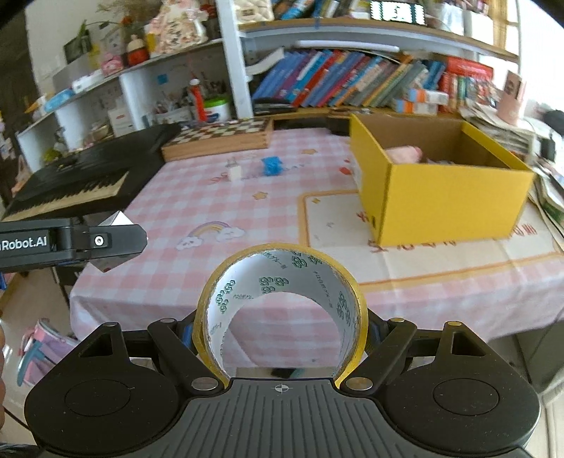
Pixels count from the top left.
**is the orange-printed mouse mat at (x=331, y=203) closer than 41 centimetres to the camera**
No orange-printed mouse mat in this image.

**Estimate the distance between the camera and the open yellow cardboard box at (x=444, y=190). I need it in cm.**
26

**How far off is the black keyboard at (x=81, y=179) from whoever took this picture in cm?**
63

